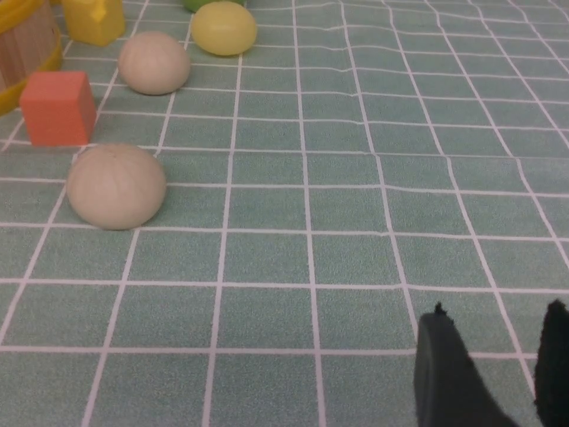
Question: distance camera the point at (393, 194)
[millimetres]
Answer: 329 millimetres.

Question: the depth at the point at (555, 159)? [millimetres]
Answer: 366 millimetres.

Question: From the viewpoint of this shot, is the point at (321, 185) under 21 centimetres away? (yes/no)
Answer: No.

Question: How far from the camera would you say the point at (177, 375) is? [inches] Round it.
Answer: 9 inches.

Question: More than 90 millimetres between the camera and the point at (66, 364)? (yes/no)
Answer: Yes.

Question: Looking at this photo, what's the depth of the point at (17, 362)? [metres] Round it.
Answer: 0.23 metres.

